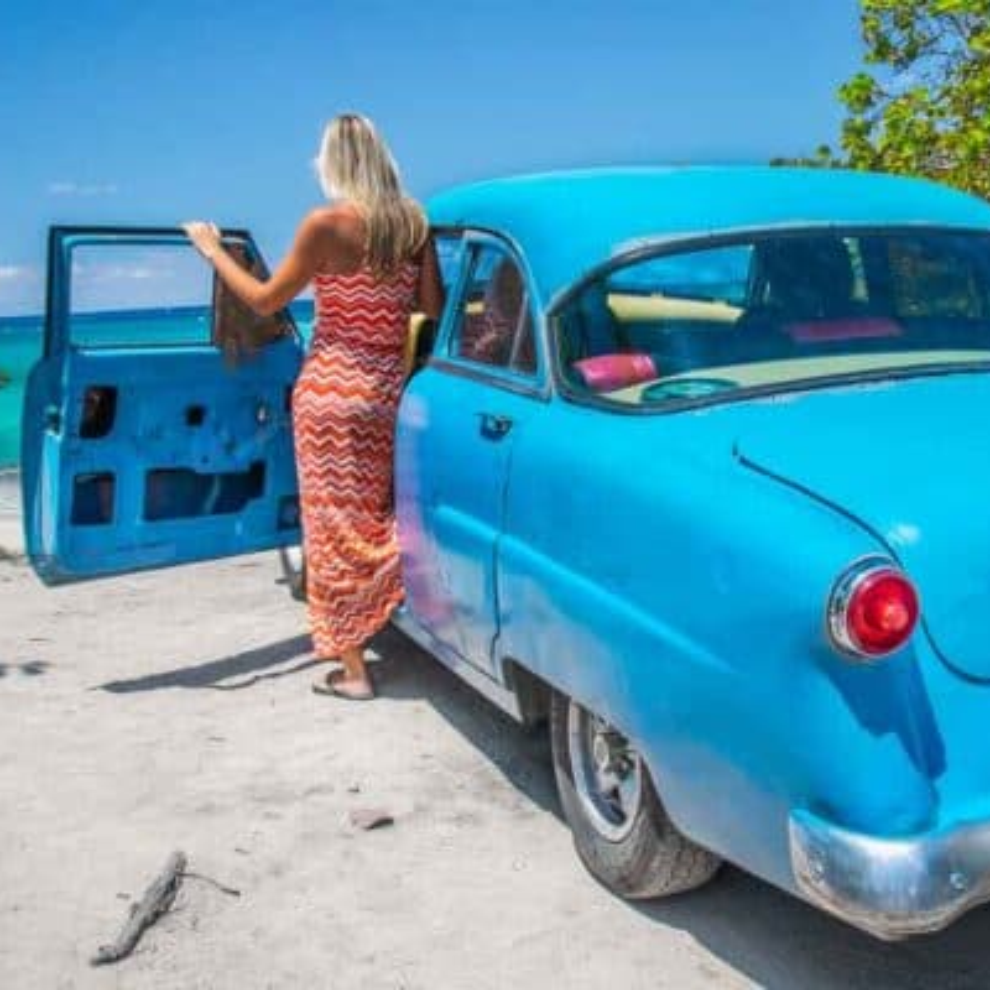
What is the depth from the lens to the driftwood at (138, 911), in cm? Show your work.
Edge pixels: (184, 851), (96, 965)
True size across the line of sight: about 37.2 cm
Apparent size = sqrt((184 - 96)^2 + (965 - 851)^2) = 144 px
Focal length: about 1460 px
Distance = focal length * true size / apparent size = 1460 * 37.2 / 144 = 377.2 cm
